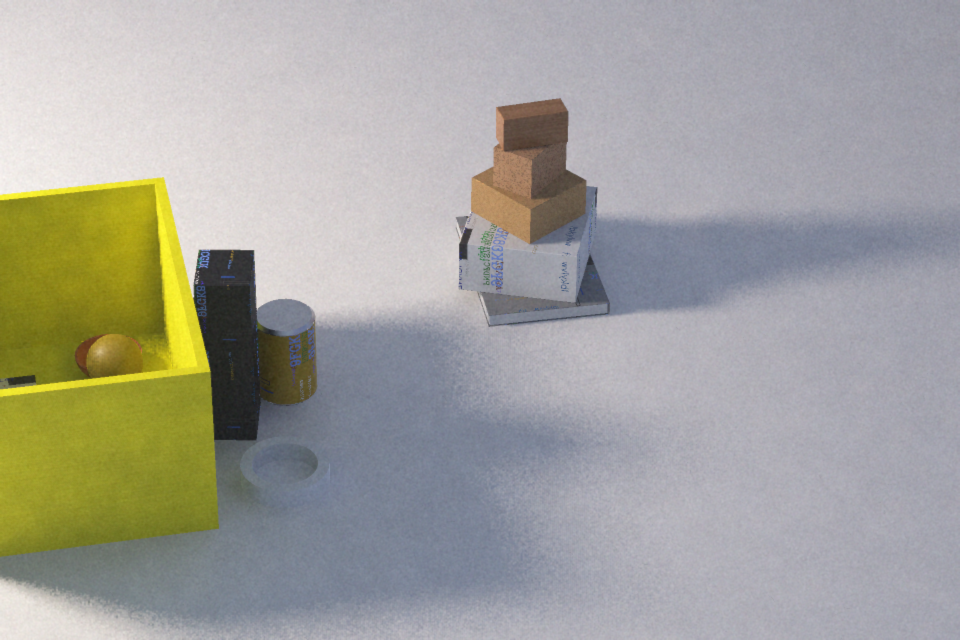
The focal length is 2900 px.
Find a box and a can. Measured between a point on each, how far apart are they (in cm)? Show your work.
Box: at (528, 168), depth ≈ 355.5 cm
Can: at (287, 352), depth ≈ 340.9 cm
Offset in the image plane ≈ 36.3 cm
Depth offset = 355.5 − 340.9 = 14.6 cm
Distance = √(offset in the image plane² + depth offset²) = √(36.3² + 14.6²) = 39.1 cm
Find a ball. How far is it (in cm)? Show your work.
Pixel: (114, 357)
Edge pixels: (86, 358), (140, 351)
Size in the image = √((140 − 86)² + (358 − 351)²) = 54 px
Actual size ≈ 6.3 cm
Depth = focal length × actual size / size in the image = 2900 × 6.3 / 54 = 338.3 cm
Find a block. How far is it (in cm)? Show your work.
Pixel: (532, 124)
Edge pixels: (496, 129), (567, 119)
Size in the image = √((567 − 496)² + (129 − 119)²) = 72 px
Actual size ≈ 8.9 cm
Depth = focal length × actual size / size in the image = 2900 × 8.9 / 72 = 358.5 cm
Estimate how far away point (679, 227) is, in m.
3.78
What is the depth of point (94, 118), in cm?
399.1
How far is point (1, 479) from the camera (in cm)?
316.6
